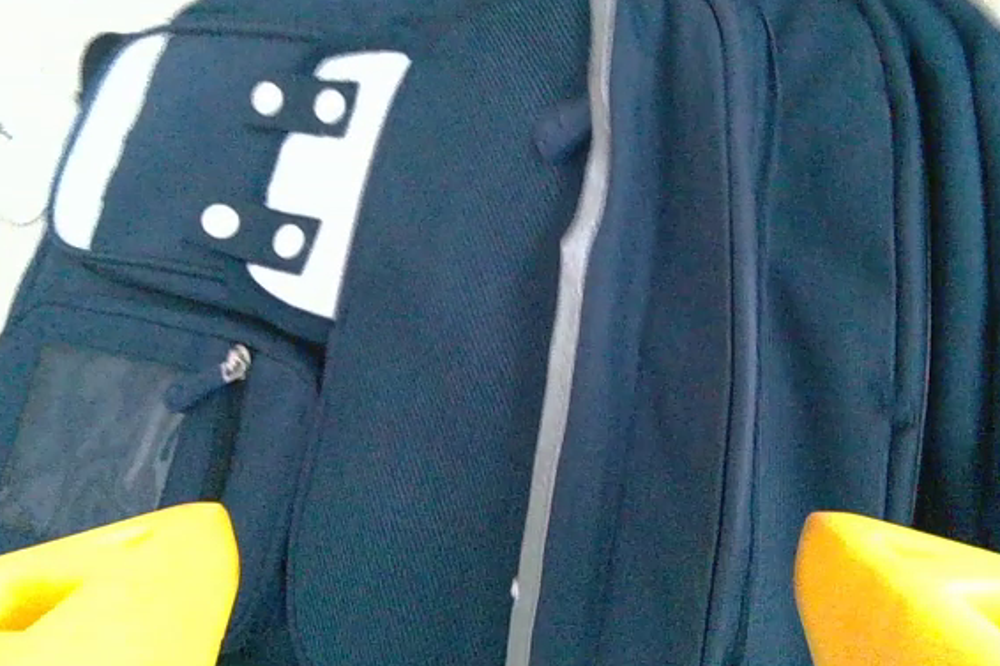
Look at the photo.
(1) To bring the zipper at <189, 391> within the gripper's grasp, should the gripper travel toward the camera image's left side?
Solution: yes
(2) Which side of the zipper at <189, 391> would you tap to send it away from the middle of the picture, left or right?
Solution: right
